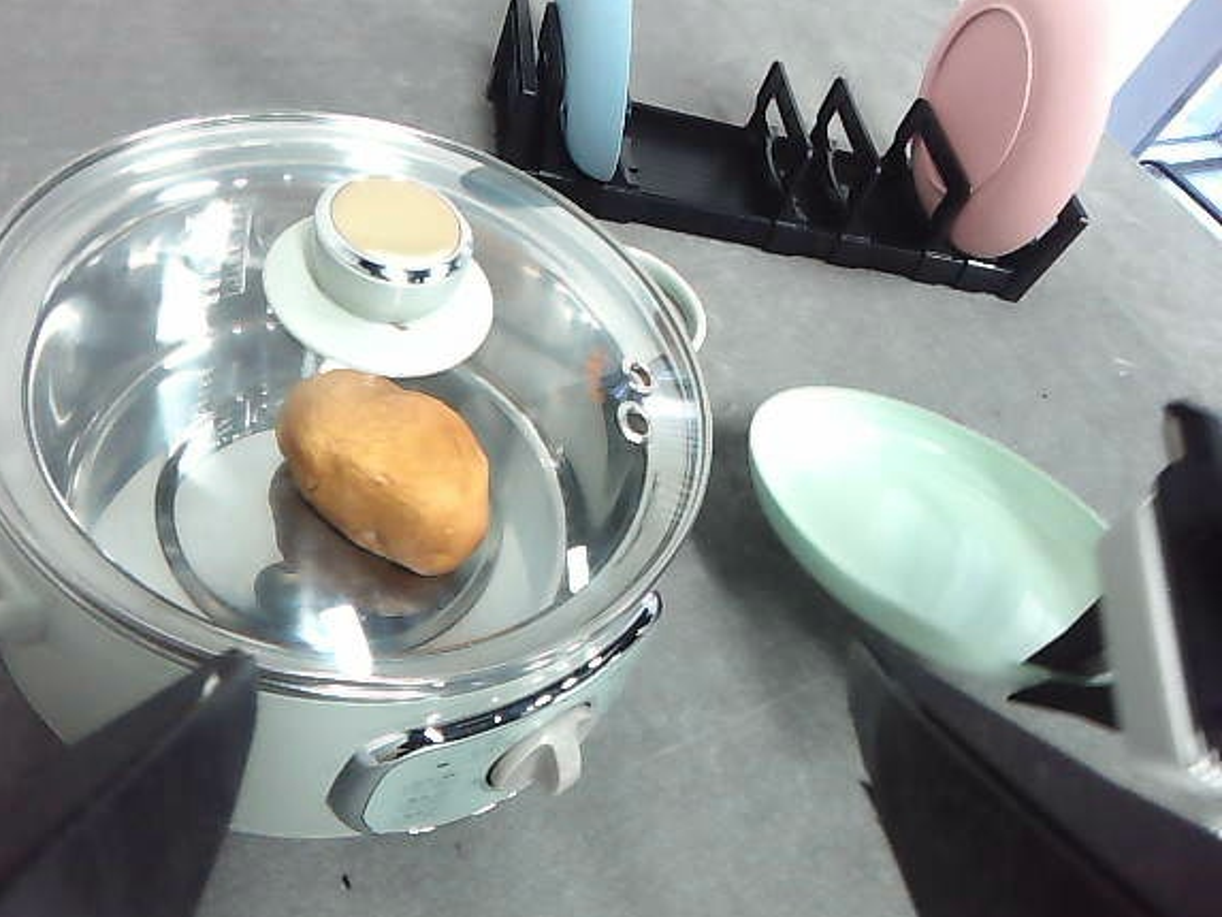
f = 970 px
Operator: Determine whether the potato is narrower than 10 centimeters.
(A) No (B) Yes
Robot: (B) Yes
